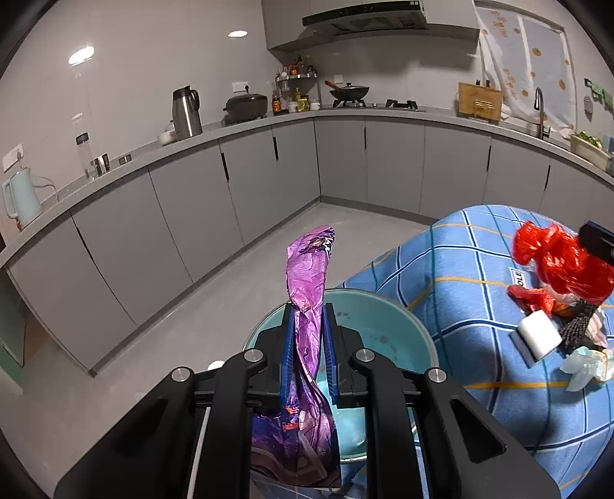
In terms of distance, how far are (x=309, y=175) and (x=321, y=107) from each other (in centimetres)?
65.1

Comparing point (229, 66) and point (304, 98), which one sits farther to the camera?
point (304, 98)

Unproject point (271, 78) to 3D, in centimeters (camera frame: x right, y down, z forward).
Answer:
(-33.8, -163.2, 176.6)

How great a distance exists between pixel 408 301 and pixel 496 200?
1345 millimetres

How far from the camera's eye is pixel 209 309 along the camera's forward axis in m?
1.126

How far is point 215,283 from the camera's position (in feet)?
4.204

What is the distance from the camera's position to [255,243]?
5.057ft

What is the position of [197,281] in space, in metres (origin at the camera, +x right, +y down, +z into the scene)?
(-0.609, 0.164, 1.209)

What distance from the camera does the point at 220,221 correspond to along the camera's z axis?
121.6 cm

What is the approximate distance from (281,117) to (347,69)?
3.382 ft

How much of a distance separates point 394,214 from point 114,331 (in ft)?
6.258

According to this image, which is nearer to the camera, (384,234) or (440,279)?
(440,279)

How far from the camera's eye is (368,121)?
137.6cm

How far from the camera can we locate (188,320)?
3.502ft

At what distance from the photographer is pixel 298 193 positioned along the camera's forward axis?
1720 millimetres

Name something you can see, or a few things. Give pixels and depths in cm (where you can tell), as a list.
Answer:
- round teal bin (388, 319): 29.8 cm
- red bag (557, 261)
- long purple foil wrapper (307, 269): 15.0 cm
- blue checked cloth (461, 276): 28.3 cm
- white block (537, 334)

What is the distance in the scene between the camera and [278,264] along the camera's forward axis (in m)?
1.381

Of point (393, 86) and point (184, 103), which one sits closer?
point (184, 103)
